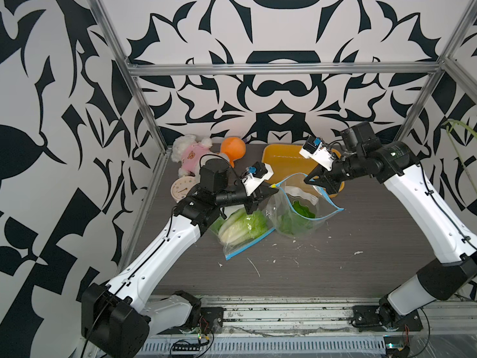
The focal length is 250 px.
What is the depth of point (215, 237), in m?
0.86
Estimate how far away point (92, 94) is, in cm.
78.2
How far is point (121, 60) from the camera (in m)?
0.91
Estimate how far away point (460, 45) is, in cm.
87.3
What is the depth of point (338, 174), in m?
0.60
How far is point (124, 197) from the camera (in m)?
0.96
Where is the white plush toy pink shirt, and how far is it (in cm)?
(188, 151), 108.6 cm
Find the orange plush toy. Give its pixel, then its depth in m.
(234, 147), 1.122 m
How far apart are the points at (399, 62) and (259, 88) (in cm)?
56.2
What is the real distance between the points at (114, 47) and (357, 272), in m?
1.16
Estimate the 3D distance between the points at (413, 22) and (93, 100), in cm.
109.7
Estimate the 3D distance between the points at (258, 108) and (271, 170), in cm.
57.5
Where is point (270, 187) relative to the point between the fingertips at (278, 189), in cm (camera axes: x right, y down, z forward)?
-2.0, -0.7, -2.7
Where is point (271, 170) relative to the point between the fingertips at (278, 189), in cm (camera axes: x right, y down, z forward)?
-2.0, -5.4, -8.9
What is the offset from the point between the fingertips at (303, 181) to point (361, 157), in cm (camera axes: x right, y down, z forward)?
10.8, -5.9, -15.8
